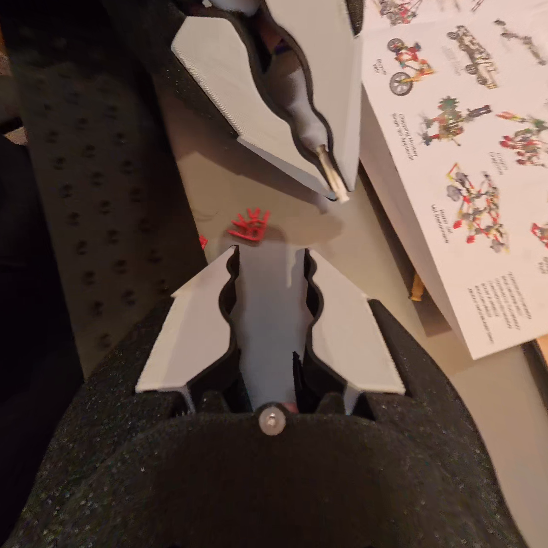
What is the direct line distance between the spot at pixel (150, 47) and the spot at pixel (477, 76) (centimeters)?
That's roughly 18.2cm.

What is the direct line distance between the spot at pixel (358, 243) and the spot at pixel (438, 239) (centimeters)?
That's roughly 4.6cm.

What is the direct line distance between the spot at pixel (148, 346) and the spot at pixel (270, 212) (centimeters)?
That's roughly 12.0cm.

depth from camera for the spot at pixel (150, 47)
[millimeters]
Estimated at 94mm.

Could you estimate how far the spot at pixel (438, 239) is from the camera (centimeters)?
12.3cm or so.

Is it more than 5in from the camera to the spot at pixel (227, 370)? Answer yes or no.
no

